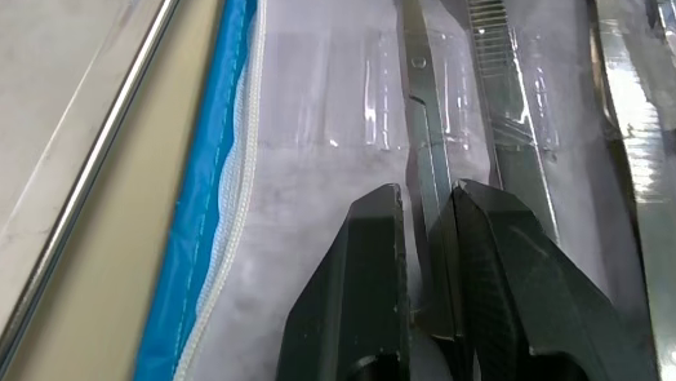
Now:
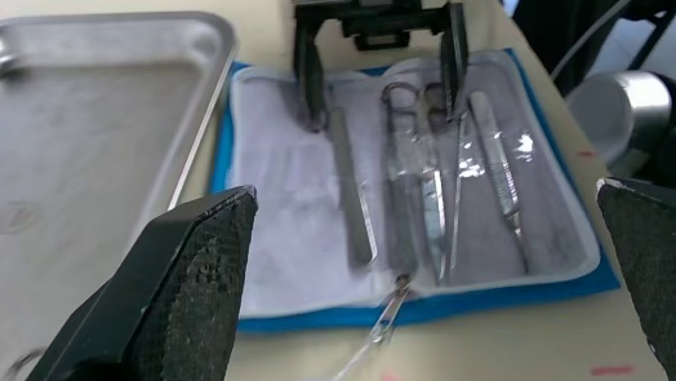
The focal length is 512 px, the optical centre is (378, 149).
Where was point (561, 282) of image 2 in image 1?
out of view
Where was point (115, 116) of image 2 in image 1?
out of view
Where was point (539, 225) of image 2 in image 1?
out of view
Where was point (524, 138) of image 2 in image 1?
out of view
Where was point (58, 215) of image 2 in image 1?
out of view
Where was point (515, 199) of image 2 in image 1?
out of view
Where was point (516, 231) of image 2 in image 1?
out of view
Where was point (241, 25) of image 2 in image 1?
out of view
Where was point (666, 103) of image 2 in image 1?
out of view
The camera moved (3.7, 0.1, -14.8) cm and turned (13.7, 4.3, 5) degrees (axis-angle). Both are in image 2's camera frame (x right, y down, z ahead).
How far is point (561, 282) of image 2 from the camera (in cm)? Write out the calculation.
In image 1: out of view, so can't triangulate
Depth by eye ≈ 21.1 cm
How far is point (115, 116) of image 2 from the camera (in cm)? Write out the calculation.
In image 1: out of view, so can't triangulate
Depth by eye ≈ 31.0 cm
